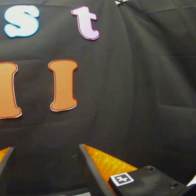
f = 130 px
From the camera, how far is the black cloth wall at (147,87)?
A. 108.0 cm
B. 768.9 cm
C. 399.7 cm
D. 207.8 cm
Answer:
A
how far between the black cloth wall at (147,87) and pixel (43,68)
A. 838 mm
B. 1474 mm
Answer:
A
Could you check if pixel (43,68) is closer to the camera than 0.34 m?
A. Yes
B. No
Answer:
B
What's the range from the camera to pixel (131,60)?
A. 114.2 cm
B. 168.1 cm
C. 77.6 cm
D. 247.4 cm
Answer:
A
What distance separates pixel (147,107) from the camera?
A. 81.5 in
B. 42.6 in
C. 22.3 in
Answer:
B
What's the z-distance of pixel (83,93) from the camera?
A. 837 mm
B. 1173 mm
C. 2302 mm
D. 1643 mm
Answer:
A
